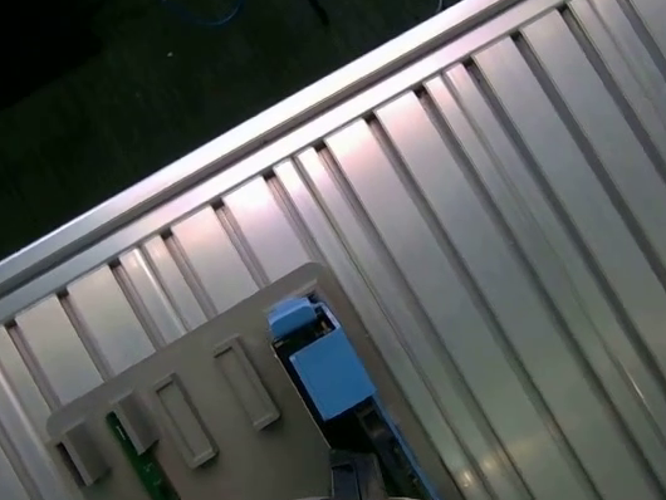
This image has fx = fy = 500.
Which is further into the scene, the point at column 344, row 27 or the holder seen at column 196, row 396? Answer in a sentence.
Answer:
When the point at column 344, row 27 and the holder seen at column 196, row 396 are compared by camera distance, the farther is the point at column 344, row 27.
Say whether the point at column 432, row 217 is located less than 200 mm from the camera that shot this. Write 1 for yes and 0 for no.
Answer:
0
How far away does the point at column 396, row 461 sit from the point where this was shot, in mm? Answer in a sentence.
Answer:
The depth of the point at column 396, row 461 is 175 mm.
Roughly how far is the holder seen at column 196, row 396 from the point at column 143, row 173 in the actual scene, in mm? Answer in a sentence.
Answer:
The Euclidean distance from the holder seen at column 196, row 396 to the point at column 143, row 173 measures 923 mm.
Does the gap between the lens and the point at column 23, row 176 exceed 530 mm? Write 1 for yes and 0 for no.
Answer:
1
